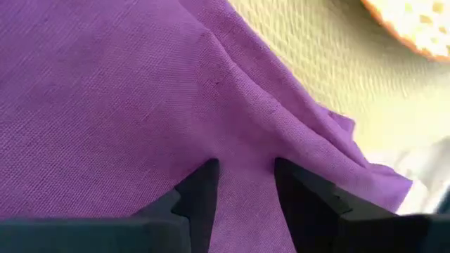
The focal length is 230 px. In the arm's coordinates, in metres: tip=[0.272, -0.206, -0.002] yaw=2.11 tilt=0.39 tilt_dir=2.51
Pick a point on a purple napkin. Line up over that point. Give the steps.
Purple napkin: pixel (242, 151)
Spot straight below the gripper: (243, 165)
Offset right in the image ≈ 0.001 m
Offset up in the image ≈ 0.007 m
Image right, in the arm's axes = (cos(yaw), sin(yaw)) = (cos(2.11), sin(2.11)) = (-0.513, 0.858)
Image up, in the arm's axes = (-sin(yaw), cos(yaw)) = (-0.858, -0.513)
Move = offset right × image right + offset up × image up = 0.001 × (-0.513, 0.858) + 0.007 × (-0.858, -0.513) = (-0.007, -0.003) m
New position = tip + move = (0.272, -0.206) + (-0.007, -0.003) = (0.265, -0.209) m
Length of the move = √((-0.007)² + (-0.003)²) = 0.008 m
Lined up already (within 0.02 m)? 0.008 < 0.02, so yes
